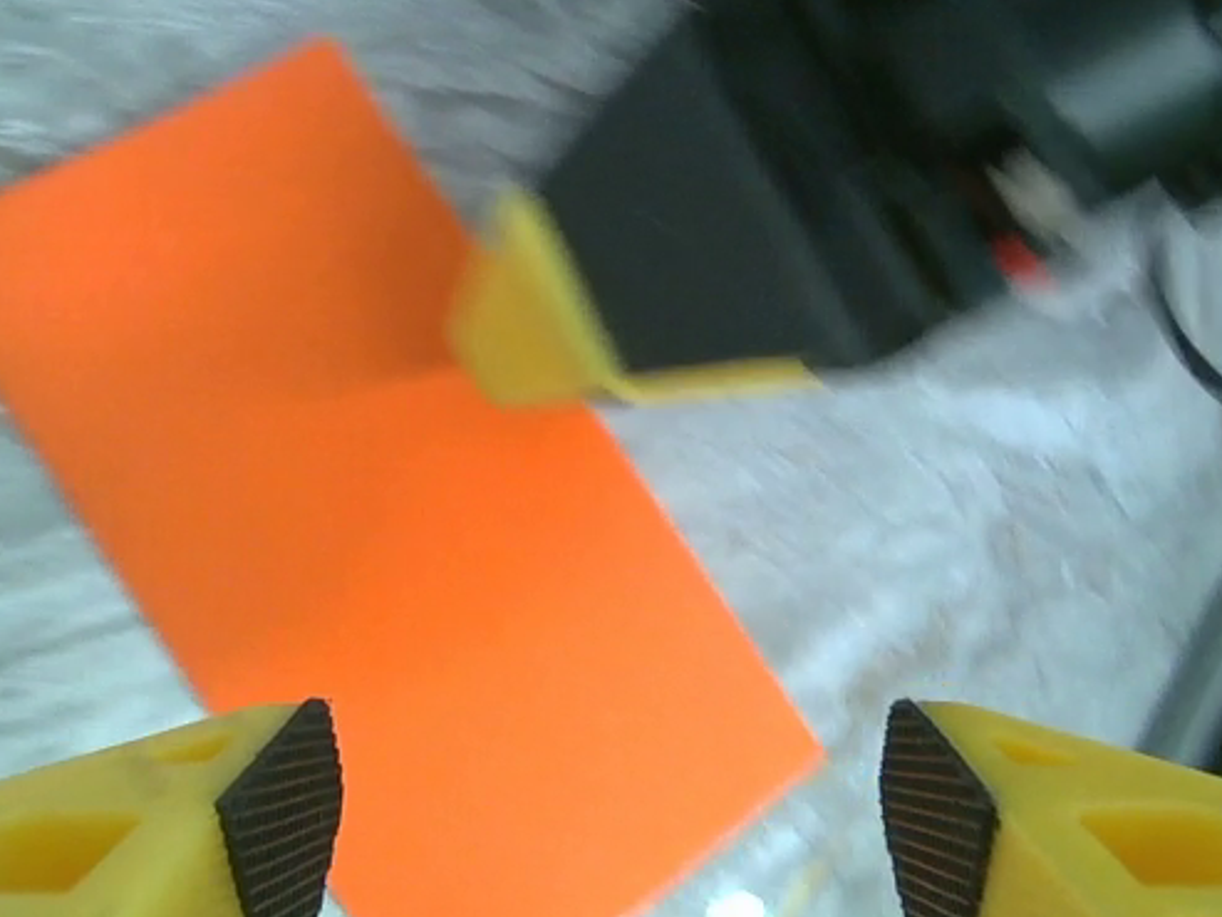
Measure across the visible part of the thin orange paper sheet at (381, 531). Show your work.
Actual size ≈ 19.6 cm
Opposite edges: (116, 141), (639, 910)
Size in the image = √((639 − 116)² + (910 − 141)²) = 930 px
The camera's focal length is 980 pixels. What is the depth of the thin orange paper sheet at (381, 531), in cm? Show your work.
Depth = focal length × actual size ÷ size in the image = 980 × 19.6 ÷ 930 = 20.7 cm
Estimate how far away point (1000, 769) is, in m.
0.074
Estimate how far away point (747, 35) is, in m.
0.150
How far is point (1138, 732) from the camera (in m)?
0.323
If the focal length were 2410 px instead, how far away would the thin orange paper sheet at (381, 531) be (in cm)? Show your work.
Depth = focal length × actual size ÷ size in the image = 2410 × 19.6 ÷ 930 = 50.8 cm
